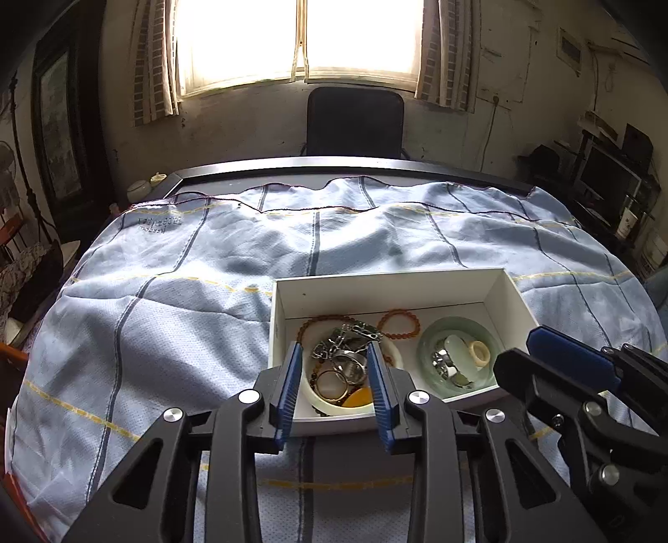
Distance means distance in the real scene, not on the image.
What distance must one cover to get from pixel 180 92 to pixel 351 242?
1.248 m

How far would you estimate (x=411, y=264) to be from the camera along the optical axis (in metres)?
0.260

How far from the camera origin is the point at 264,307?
0.204 meters

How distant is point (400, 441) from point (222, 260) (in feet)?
0.809

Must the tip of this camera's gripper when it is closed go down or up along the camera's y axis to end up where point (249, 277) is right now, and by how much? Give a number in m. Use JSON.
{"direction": "up", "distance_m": 0.042}

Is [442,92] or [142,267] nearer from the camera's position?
[142,267]

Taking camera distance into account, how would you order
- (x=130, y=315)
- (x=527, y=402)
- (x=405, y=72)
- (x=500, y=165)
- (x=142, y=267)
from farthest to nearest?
(x=500, y=165) > (x=405, y=72) > (x=142, y=267) > (x=130, y=315) > (x=527, y=402)

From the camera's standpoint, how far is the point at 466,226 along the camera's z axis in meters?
0.318

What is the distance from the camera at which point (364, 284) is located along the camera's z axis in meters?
0.180

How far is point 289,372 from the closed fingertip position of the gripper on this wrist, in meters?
0.039

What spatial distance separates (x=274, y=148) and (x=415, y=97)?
689 millimetres

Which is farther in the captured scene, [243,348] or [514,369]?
[243,348]

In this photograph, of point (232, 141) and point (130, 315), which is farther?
point (232, 141)

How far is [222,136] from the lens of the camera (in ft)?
3.283

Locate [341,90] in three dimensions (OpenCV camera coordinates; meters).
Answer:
(0.027, -0.831, 0.871)

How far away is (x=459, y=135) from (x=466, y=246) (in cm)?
113.8

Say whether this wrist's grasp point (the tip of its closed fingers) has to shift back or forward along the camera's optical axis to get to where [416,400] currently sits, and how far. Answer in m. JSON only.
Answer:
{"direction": "back", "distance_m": 0.055}

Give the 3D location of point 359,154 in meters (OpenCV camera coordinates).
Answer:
(0.110, -0.580, 1.042)

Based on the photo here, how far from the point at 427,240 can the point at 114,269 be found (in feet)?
1.279

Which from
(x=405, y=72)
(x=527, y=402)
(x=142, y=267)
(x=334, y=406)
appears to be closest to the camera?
(x=527, y=402)

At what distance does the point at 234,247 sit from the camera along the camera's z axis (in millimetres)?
261

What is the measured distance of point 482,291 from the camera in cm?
20.2

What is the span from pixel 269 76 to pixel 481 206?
1.049 metres

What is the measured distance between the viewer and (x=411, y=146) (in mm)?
1099

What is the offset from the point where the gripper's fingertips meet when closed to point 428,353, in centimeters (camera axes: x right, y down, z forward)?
(6.8, 1.5, 4.2)

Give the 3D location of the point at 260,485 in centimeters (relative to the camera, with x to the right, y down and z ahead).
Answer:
(-4.4, 11.9, 11.4)

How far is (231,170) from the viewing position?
430mm
